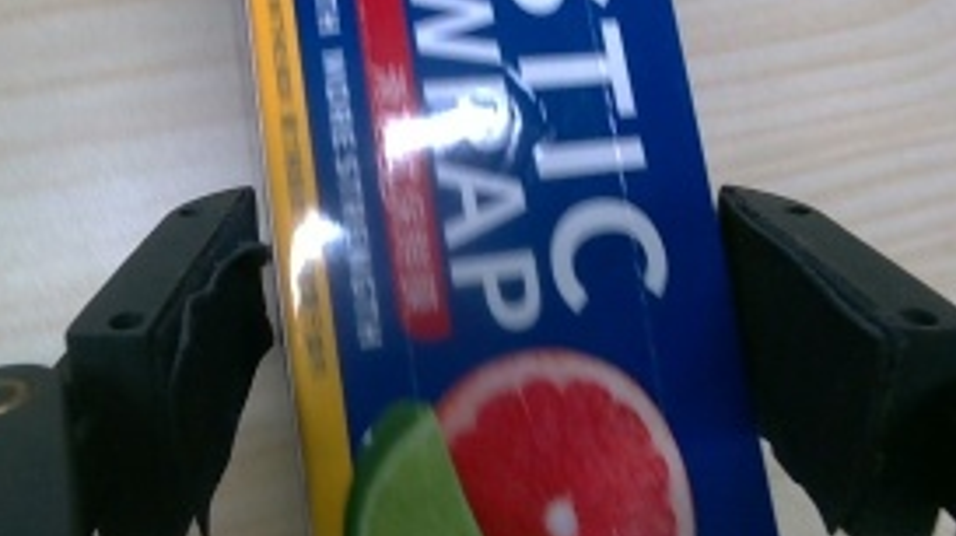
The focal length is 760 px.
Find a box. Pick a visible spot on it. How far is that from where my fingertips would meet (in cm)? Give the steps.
Where the fingertips would meet: pixel (482, 236), depth: about 11.2 cm
Box: pixel (534, 467), depth: about 8.1 cm
Ahead = object depth - fingertip depth = 8.1 - 11.2 = -3.1 cm
Right of the fingertips: about 0.3 cm
Down from the fingertips: about 2.3 cm
Straight-line distance = sqrt(ahead^2 + right^2 + down^2) = sqrt((-3.1)^2 + 0.3^2 + 2.3^2) = 3.9 cm
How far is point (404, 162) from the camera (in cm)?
8.5
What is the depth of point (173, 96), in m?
0.131
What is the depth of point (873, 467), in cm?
7.1
